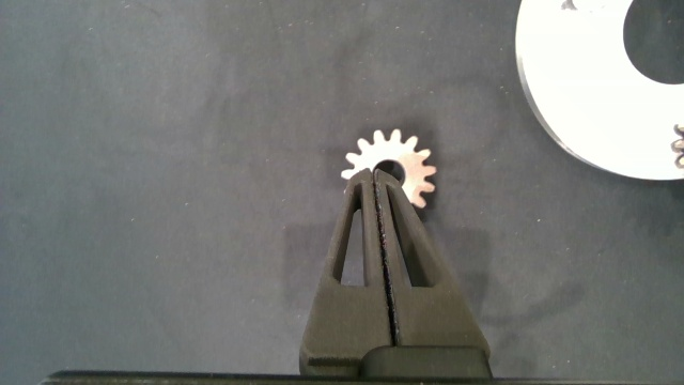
For the spot at pixel (257, 33) versus the spot at pixel (87, 307), the deeper object is the spot at pixel (87, 307).
The straight-line distance between the spot at pixel (87, 307) and the spot at pixel (19, 220) is 6.3 centimetres.
Of the spot at pixel (389, 87) and the spot at pixel (320, 350), the camera is closer to the spot at pixel (320, 350).
Between the spot at pixel (320, 350) and the spot at pixel (49, 247), the distance is 21.4 centimetres.
As the crow flies, the spot at pixel (389, 87) to the spot at pixel (257, 33) is 7.2 centimetres.
In this image, the depth of the spot at pixel (196, 278) is roughly 19.6 centimetres.
Relative to the camera, the spot at pixel (19, 220) sits at a depth of 19.8 centimetres.
In this image, the depth of the spot at pixel (49, 247) is roughly 19.9 centimetres.
